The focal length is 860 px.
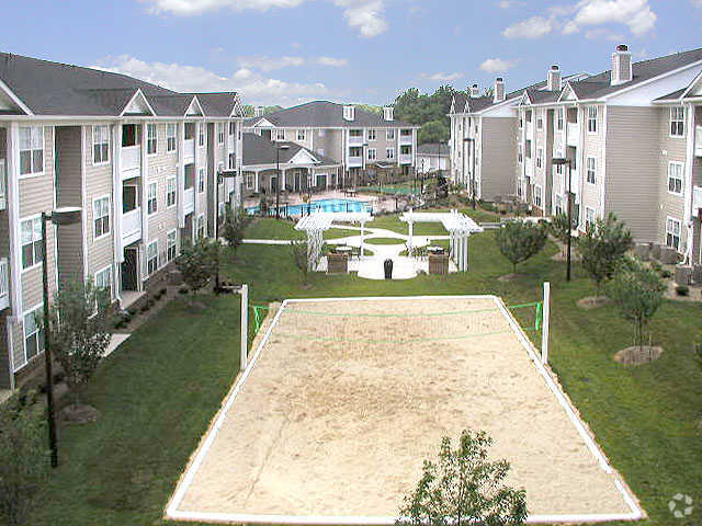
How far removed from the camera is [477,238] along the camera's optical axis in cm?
5316

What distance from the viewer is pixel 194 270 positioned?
3612 cm

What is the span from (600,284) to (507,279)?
5.89 metres

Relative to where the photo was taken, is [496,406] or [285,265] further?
[285,265]

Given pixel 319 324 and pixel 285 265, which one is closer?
pixel 319 324

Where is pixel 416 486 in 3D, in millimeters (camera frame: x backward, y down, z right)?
(-18844, 4901, 1433)

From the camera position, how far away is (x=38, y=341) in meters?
27.2

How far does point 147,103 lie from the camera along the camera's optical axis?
37281mm

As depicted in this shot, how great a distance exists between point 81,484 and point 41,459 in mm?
3239

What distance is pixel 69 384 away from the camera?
77.9ft

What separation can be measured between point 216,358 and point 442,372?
25.5 feet

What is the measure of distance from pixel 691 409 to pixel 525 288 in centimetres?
1697

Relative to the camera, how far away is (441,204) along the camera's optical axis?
7206cm

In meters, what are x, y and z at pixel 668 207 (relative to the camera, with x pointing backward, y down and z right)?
(-44.19, -2.85, 16.35)

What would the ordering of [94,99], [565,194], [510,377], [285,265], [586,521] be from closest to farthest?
[586,521] → [510,377] → [94,99] → [285,265] → [565,194]

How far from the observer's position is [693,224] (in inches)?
1574

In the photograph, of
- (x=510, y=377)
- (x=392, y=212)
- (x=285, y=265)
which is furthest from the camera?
(x=392, y=212)

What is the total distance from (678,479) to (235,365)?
47.9 ft

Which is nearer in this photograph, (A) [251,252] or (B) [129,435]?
(B) [129,435]

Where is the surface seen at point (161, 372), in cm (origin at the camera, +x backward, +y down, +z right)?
(-2772, 353, -611)

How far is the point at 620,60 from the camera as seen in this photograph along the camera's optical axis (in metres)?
49.0

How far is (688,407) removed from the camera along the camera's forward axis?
23875mm

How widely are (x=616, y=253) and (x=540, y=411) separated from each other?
12.9 m
